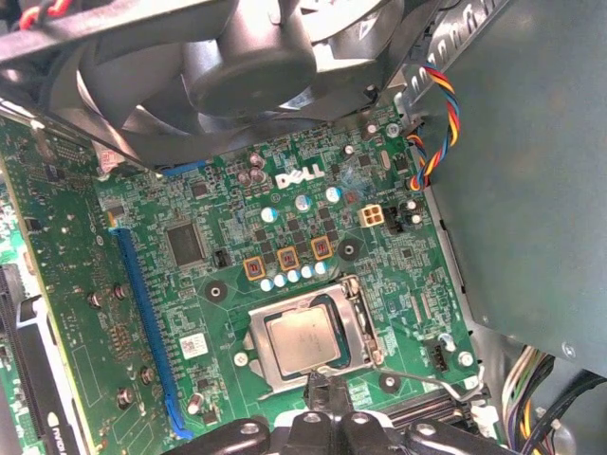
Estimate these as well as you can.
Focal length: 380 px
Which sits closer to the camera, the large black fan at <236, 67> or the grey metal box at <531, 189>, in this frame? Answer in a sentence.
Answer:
It looks like the large black fan is nearer.
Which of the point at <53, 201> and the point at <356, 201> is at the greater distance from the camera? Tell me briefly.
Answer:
Farther: the point at <356, 201>
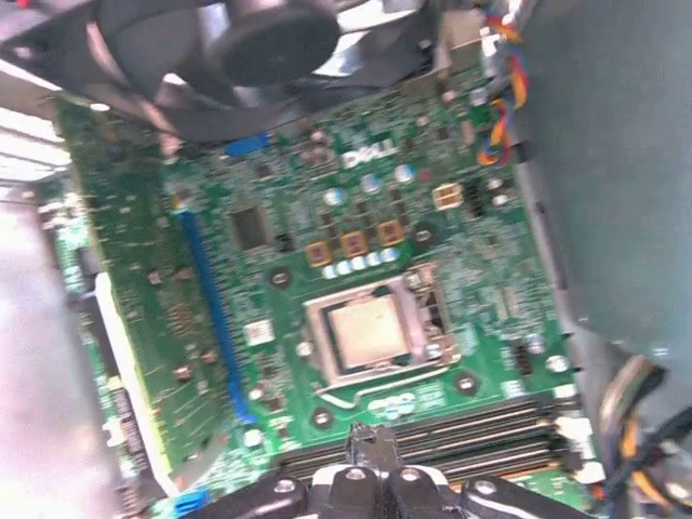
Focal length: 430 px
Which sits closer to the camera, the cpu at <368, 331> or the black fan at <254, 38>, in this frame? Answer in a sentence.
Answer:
It looks like the black fan is nearer.
